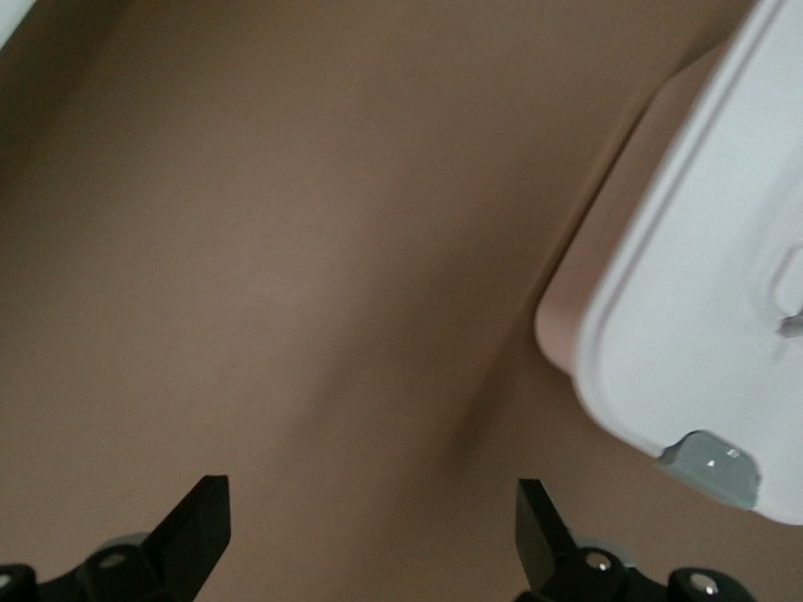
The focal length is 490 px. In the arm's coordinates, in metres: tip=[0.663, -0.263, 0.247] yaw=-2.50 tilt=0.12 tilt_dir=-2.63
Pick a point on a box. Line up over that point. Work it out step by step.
Box: at (703, 315)
Where the gripper would land: (359, 355)
Gap right in the picture ≈ 0.201 m
Gap up in the picture ≈ 0.041 m
Picture right, in the arm's axes = (cos(yaw), sin(yaw)) = (cos(-2.50), sin(-2.50)) = (-0.801, -0.598)
Picture up, in the arm's axes = (-sin(yaw), cos(yaw)) = (0.598, -0.801)
Move = gap right × picture right + gap up × picture up = 0.201 × (-0.801, -0.598) + 0.041 × (0.598, -0.801) = (-0.136, -0.153) m
Goal = tip + move = (0.663, -0.263) + (-0.136, -0.153) = (0.527, -0.416) m
Length of the move = √((-0.136)² + (-0.153)²) = 0.205 m
Lined up before the move (within 0.02 m)? 0.205 ≥ 0.02, so no
